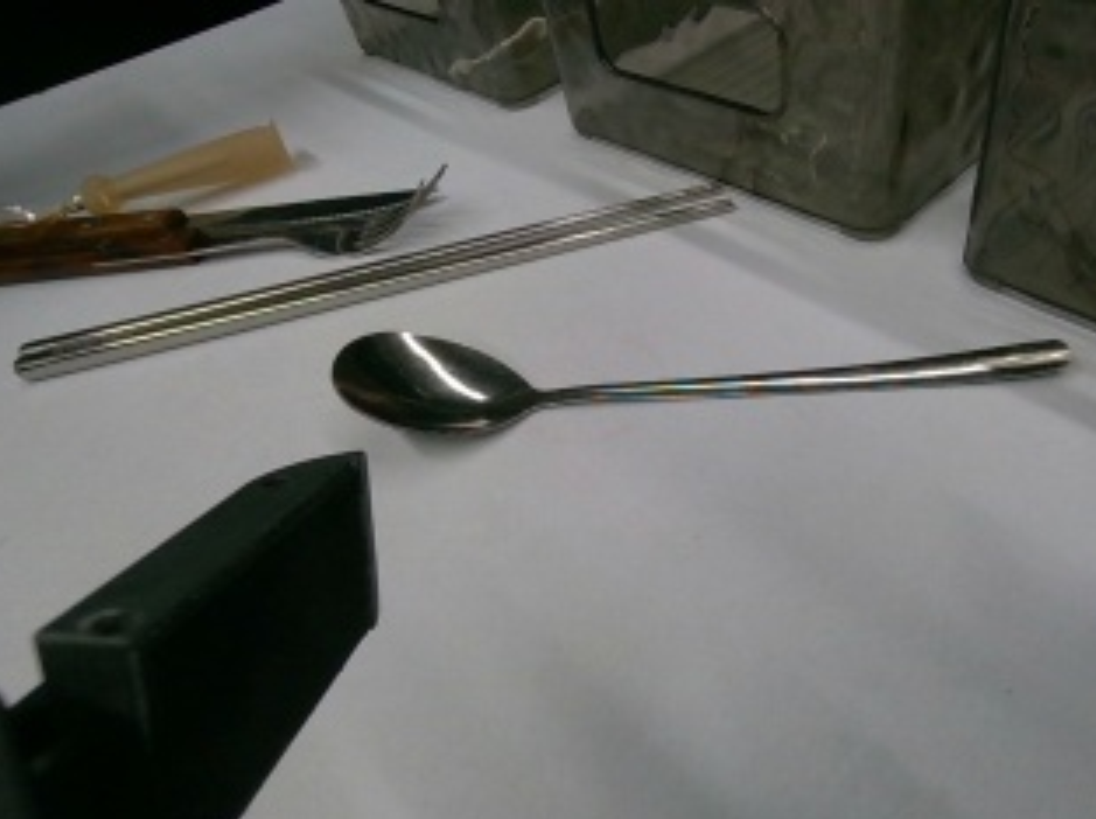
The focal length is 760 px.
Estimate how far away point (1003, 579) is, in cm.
14.8
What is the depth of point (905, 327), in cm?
19.9
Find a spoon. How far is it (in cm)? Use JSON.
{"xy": [418, 379], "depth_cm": 19.5}
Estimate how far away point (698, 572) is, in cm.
16.0
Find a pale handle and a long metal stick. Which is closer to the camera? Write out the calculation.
Pale handle: at (243, 159), depth ~ 32.0 cm
Long metal stick: at (75, 351), depth ~ 25.0 cm
Comparison: 25.0 < 32.0
Answer: long metal stick
